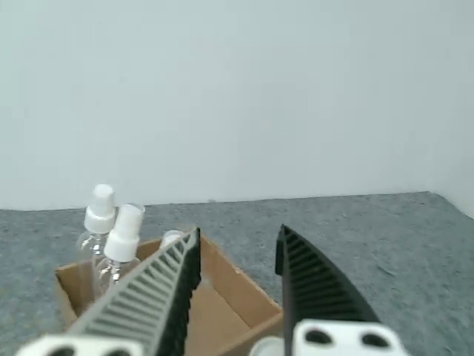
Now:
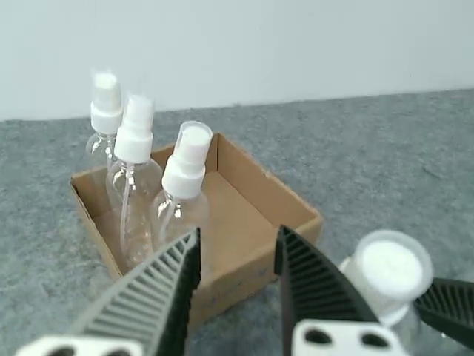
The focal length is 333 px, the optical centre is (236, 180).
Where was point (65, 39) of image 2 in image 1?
[64, 142]
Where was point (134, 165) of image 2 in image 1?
[120, 263]
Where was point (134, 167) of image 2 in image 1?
[120, 265]
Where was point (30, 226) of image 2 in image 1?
[8, 316]
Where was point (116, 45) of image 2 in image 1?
[109, 149]
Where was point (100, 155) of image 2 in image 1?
[88, 251]
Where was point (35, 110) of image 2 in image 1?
[24, 201]
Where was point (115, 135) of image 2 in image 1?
[105, 235]
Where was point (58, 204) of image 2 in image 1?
[37, 294]
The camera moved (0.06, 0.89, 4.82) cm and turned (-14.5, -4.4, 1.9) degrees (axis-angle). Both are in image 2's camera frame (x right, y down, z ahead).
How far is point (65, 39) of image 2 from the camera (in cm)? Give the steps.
In image 1: (64, 142)
Lens distortion: small
Corrected for the turn = (64, 142) rotated by (14.5, 4.4, -1.9) degrees = (84, 61)
Parallax in y = 61 − 39 = 22 px
Pixels from centre = 61 − 180 = -119 px
Depth = (focal length × move down − pixels from centre × move ahead) ÷ parallax = (333 × 0.89 − (-119) × 4.82) ÷ 22 = (296.37 − (-573.58)) ÷ 22 = 869.95 ÷ 22 = 39.5 cm
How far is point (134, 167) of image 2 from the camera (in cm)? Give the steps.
In image 1: (120, 265)
Lens distortion: small
Corrected for the turn = (120, 265) rotated by (14.5, 4.4, -1.9) degrees = (153, 181)
Parallax in x = 153 − 134 = 19 px
Pixels from centre = 153 − 236 = -83 px
Depth = (focal length × move right − pixels from centre × move ahead) ÷ parallax = (333 × 0.06 − (-83) × 4.82) ÷ 19 = (19.98 − (-400.06)) ÷ 19 = 420.04 ÷ 19 = 22.1 cm
